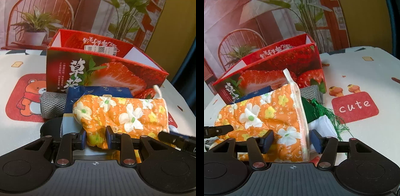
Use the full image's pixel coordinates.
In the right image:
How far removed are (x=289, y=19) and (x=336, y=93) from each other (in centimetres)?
52.8

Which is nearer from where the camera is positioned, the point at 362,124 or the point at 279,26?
the point at 362,124

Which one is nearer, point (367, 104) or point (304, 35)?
point (367, 104)

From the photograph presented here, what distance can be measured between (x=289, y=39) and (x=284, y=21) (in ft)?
0.89

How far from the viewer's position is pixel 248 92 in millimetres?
270

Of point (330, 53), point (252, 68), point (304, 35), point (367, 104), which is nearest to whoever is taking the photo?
point (367, 104)

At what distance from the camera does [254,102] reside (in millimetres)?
171

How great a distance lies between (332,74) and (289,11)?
468 mm

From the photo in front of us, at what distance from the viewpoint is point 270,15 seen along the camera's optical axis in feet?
1.65

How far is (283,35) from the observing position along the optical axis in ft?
1.93

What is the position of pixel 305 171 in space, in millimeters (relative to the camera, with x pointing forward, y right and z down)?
(51, 2, 39)

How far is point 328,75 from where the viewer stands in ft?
1.11

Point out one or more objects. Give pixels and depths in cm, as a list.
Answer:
- box (273,72): 23.7 cm
- white cloth (324,125): 15.5 cm
- printed tablecloth (373,68): 30.6 cm

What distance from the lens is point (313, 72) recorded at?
240 millimetres

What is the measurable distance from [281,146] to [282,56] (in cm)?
16.8

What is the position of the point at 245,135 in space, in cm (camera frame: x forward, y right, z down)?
(15.3, -8.8, 5.7)

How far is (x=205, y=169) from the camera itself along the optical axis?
0.04 meters

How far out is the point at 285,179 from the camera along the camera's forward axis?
44 mm
